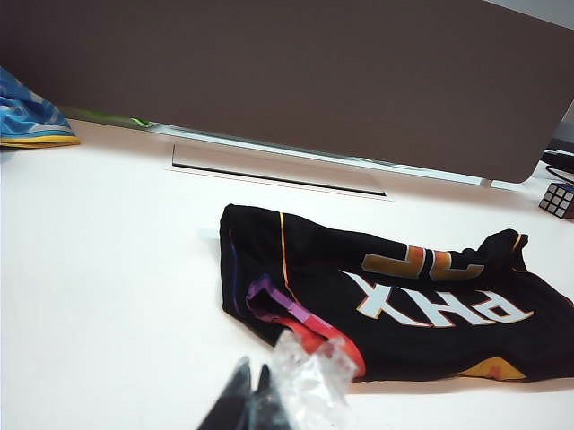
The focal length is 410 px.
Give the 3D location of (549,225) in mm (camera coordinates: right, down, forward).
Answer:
(508, 18, 816)

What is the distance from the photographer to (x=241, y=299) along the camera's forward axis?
36.8 centimetres

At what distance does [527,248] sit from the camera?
68.5 centimetres

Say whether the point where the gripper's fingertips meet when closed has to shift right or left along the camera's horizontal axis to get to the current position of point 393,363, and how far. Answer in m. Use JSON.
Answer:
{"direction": "right", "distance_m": 0.093}

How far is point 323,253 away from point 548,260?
430 mm

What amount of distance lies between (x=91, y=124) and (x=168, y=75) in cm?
15.8

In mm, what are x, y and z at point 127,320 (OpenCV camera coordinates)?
(-138, 87, 339)

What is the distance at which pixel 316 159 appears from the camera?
81.5 centimetres

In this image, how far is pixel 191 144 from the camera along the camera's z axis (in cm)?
72.5

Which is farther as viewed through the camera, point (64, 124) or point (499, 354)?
point (64, 124)

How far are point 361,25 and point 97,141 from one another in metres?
0.469

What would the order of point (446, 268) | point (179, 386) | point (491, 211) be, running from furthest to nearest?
1. point (491, 211)
2. point (446, 268)
3. point (179, 386)

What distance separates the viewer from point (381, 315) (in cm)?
40.9

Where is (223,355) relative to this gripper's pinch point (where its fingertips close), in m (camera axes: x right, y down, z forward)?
(-0.048, 0.075, 0.237)

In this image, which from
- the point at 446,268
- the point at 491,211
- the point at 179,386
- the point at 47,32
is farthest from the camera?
the point at 491,211

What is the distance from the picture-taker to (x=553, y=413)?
0.364m

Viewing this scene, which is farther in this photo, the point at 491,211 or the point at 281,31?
the point at 491,211

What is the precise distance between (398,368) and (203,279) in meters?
0.201

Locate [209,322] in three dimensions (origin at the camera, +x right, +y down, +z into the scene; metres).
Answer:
(-0.075, 0.094, 0.359)

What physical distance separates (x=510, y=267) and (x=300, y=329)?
1.115 ft

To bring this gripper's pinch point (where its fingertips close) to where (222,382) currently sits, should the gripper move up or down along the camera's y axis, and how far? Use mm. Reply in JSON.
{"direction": "down", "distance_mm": 88}

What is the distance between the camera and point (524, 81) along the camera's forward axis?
31.47 inches

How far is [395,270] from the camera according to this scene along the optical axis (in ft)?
1.567

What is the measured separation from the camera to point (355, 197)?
2.279 ft

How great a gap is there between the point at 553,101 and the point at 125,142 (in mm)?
833

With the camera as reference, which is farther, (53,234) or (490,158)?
(490,158)

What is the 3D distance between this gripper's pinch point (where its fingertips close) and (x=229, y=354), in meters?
0.255
